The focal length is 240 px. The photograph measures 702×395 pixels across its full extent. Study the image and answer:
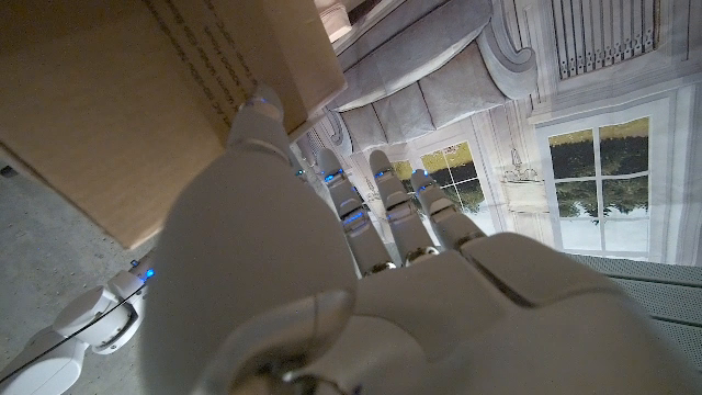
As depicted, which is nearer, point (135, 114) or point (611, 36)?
point (135, 114)

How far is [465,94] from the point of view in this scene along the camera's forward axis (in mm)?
672

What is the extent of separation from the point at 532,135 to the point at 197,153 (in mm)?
781

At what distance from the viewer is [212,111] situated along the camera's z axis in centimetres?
12.3

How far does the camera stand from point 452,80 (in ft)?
2.179

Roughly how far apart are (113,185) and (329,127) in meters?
0.948

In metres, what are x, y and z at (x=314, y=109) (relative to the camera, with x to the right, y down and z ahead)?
(-0.022, -0.058, 0.162)

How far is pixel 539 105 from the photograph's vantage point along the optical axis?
1.966ft

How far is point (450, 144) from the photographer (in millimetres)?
771

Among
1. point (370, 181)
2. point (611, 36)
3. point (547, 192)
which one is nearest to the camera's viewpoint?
point (611, 36)

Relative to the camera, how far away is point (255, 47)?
0.132 m

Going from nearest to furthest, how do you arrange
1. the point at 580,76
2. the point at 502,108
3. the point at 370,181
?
the point at 580,76 → the point at 502,108 → the point at 370,181

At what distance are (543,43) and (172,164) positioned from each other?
725mm

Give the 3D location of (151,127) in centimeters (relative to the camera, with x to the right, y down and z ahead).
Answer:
(-8.7, -3.2, 10.9)

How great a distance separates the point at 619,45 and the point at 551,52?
0.104 m

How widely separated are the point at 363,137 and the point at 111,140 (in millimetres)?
902

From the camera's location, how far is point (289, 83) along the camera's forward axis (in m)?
0.147

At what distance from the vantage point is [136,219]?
109mm

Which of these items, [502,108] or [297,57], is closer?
[297,57]

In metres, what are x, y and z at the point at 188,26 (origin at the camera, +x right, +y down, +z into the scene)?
(-0.073, -0.075, 0.112)

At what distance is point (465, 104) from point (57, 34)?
0.768 m

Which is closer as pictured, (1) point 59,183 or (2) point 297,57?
(1) point 59,183

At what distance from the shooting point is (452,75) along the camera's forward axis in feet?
2.154
